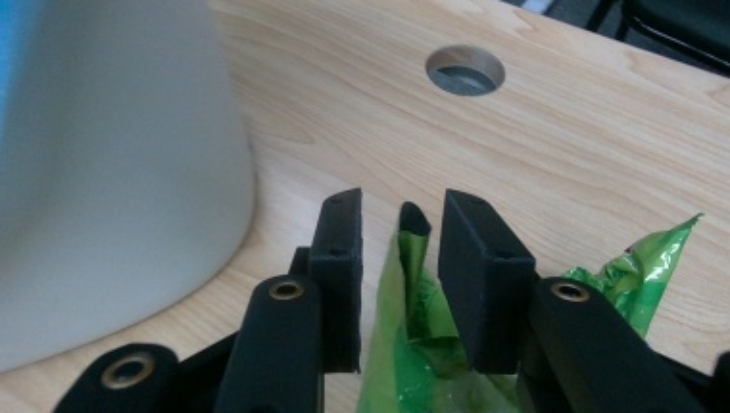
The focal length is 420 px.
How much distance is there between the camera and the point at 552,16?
49.65 inches

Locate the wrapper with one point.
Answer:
(415,352)

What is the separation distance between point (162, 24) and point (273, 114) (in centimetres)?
13.7

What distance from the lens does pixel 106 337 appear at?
0.170m

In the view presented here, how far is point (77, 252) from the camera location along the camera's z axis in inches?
4.86

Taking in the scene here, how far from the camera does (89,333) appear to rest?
159 mm

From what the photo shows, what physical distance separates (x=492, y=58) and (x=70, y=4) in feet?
0.810

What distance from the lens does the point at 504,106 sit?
0.247 meters

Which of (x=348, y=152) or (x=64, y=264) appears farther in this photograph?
(x=348, y=152)

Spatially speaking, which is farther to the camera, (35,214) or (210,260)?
(210,260)

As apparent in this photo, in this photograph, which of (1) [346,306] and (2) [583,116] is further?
(2) [583,116]

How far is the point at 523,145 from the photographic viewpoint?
231 millimetres

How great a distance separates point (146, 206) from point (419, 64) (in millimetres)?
194

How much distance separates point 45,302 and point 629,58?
33.4cm

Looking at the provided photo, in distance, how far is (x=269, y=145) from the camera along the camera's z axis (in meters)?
0.229

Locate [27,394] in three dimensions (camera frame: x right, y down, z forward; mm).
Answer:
(-129, 72, 157)

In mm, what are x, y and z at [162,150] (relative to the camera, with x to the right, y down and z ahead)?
(-61, -17, 124)

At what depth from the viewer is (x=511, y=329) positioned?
79 millimetres
